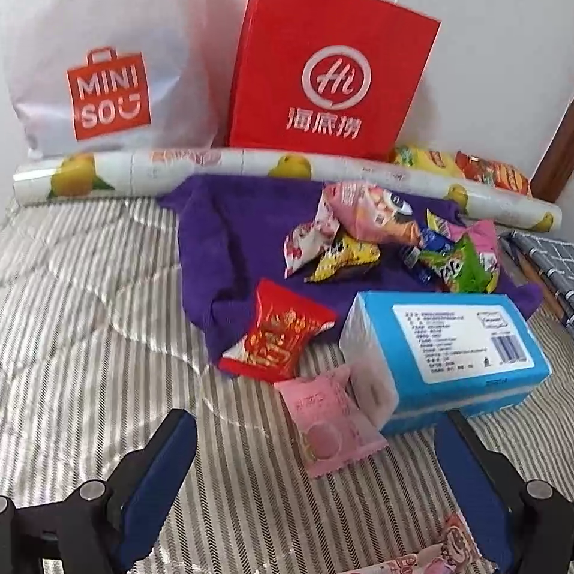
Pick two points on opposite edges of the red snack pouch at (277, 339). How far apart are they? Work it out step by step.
True size: about 6.6 cm
Edges: (257, 380), (301, 295)
Apparent size = sqrt((301 - 257)^2 + (380 - 295)^2) = 96 px
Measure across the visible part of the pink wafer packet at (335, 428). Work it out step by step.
True size: about 6.2 cm
Edges: (316, 376), (349, 463)
Apparent size = sqrt((349 - 316)^2 + (463 - 376)^2) = 93 px
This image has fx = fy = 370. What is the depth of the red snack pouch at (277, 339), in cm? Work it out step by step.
Depth = focal length * true size / apparent size = 370 * 6.6 / 96 = 25.4 cm
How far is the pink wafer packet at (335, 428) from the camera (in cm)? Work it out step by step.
Depth = focal length * true size / apparent size = 370 * 6.2 / 93 = 24.7 cm
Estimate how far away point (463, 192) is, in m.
0.485
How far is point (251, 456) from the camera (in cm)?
21.8
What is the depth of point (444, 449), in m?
0.099
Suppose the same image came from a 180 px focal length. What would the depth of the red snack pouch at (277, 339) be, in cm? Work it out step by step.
Depth = focal length * true size / apparent size = 180 * 6.6 / 96 = 12.4 cm
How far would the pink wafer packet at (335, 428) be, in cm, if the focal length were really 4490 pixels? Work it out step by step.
Depth = focal length * true size / apparent size = 4490 * 6.2 / 93 = 299.3 cm
